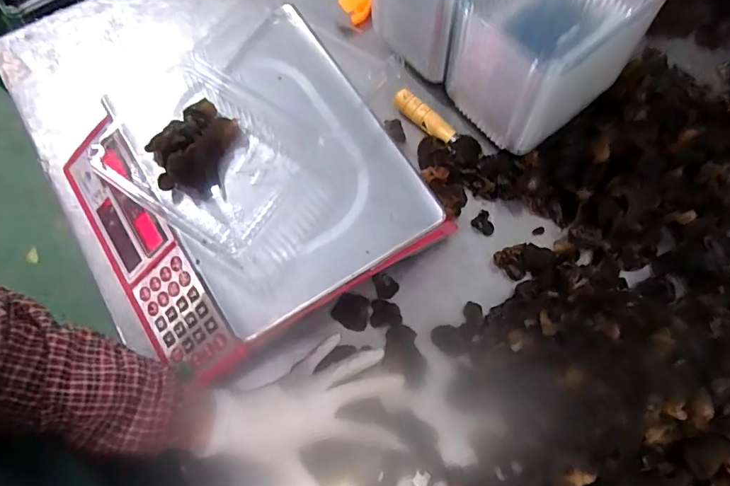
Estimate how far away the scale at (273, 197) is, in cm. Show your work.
Opposite edges: (110, 267), (367, 106)
Real size ≈ 32.2 cm
Apparent size = √((367 − 110)² + (267 − 106)²) = 303 px
Focal length ≈ 480 px
Distance from the camera = focal length × real size ÷ apparent size = 480 × 32.2 ÷ 303 = 51.0 cm
